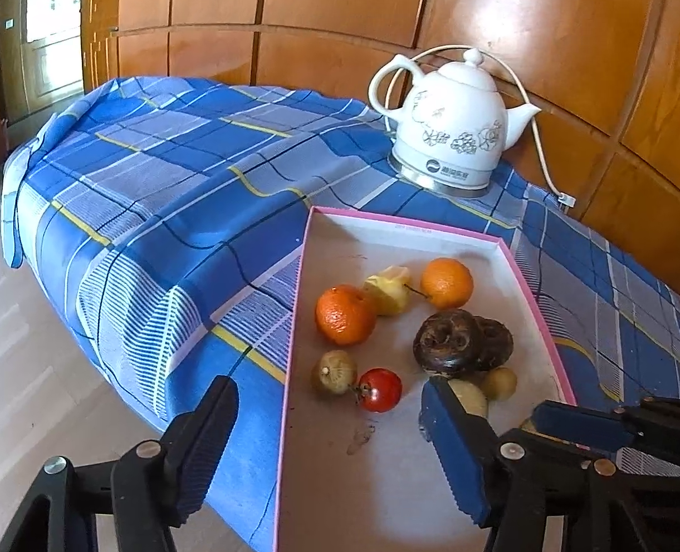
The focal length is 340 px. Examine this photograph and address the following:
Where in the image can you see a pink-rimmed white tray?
(387, 496)

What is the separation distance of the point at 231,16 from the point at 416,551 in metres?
0.98

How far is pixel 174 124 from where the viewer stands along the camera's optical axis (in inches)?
19.37

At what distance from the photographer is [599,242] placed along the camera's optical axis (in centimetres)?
44.8

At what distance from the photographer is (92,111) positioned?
0.51 m

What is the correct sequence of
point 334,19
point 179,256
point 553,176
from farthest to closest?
point 334,19
point 553,176
point 179,256

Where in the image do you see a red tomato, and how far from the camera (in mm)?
[381, 389], 179 mm

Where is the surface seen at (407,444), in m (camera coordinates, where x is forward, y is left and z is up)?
(0.178, -0.040, -0.097)

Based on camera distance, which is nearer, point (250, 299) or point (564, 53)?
point (250, 299)

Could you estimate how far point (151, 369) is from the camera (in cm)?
19.8

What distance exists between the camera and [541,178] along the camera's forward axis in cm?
52.1

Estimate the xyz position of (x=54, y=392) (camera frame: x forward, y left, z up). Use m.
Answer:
(0.595, 0.714, -0.282)

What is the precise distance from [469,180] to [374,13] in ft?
1.29

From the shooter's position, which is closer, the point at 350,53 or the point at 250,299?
the point at 250,299

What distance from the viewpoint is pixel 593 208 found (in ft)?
1.59

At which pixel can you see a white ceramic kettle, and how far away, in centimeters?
(454, 125), 37.1 centimeters

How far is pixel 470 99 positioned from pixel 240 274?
33.6 centimetres

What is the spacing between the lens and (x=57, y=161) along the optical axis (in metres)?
0.37

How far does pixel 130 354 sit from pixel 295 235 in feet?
0.56

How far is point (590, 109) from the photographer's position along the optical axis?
404mm
